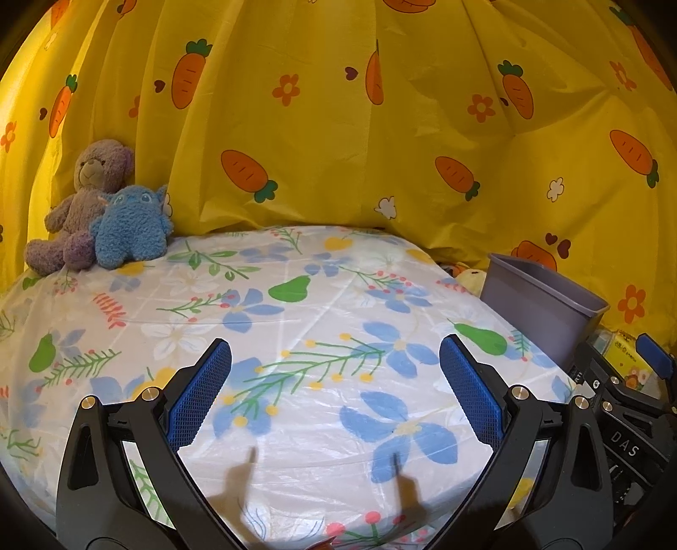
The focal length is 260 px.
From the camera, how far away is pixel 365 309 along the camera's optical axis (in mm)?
359

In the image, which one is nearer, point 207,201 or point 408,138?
point 207,201

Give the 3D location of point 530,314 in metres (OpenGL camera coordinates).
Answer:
(0.294, -0.067, -0.302)

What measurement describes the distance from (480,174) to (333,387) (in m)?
0.702

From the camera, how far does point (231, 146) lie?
52.0cm

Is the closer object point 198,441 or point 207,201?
point 198,441

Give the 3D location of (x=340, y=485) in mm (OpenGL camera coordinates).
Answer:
(4, -153, -136)

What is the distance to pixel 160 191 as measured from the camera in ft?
1.576

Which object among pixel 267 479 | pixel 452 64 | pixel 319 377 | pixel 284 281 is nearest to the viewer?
pixel 267 479

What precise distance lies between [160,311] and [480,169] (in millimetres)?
815

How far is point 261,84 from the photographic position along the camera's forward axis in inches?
18.75

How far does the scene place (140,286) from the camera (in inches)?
13.44

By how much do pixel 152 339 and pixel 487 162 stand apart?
33.57 inches

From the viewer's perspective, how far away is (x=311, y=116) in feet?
1.611

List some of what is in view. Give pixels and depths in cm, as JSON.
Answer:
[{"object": "carrot curtain", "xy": [381, 148], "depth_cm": 51.1}, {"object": "floral tablecloth", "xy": [296, 322], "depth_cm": 31.8}]

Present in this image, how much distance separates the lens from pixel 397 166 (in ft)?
1.895

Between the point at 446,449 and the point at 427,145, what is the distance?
674mm

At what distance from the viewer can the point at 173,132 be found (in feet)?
1.479
